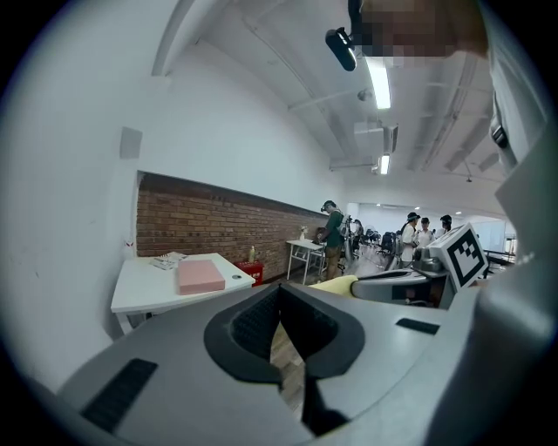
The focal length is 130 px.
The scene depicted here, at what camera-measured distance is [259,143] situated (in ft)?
5.120

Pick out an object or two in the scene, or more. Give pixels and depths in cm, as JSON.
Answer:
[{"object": "long red brick wall", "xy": [217, 230], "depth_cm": 142.3}]

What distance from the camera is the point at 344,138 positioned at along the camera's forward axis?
112.09 inches

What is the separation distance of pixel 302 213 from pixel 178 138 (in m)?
2.491

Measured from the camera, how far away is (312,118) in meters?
2.152

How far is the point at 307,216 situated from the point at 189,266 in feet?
8.819

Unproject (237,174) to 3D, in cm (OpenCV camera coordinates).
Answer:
(-44.8, -51.5, 138.2)

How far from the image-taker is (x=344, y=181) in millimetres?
4747

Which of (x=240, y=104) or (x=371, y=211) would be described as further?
(x=371, y=211)

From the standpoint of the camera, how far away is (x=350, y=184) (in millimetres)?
4623

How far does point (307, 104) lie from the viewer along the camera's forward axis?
5.751 feet

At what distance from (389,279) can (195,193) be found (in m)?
1.481

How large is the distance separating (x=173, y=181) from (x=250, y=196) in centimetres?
95.4

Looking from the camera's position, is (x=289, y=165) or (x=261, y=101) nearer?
(x=261, y=101)

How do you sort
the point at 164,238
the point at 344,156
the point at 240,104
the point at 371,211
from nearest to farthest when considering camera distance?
the point at 164,238, the point at 240,104, the point at 344,156, the point at 371,211

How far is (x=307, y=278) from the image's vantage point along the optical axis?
8.513 ft

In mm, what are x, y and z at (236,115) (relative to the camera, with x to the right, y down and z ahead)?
(-474, -1218, 1239)

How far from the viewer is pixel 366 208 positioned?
15.816ft
